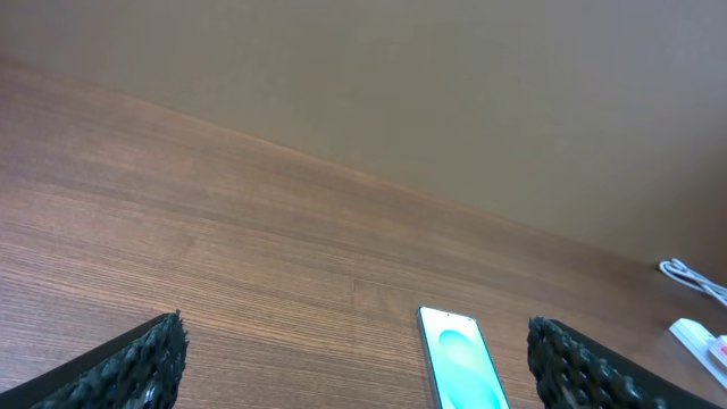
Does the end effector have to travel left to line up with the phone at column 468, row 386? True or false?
false
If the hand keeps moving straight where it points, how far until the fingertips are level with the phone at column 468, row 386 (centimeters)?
Still 14.7 cm.
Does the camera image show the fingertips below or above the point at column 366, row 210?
In the camera image, the fingertips are below the point at column 366, row 210.
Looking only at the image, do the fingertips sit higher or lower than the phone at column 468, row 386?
The fingertips are higher in the image.
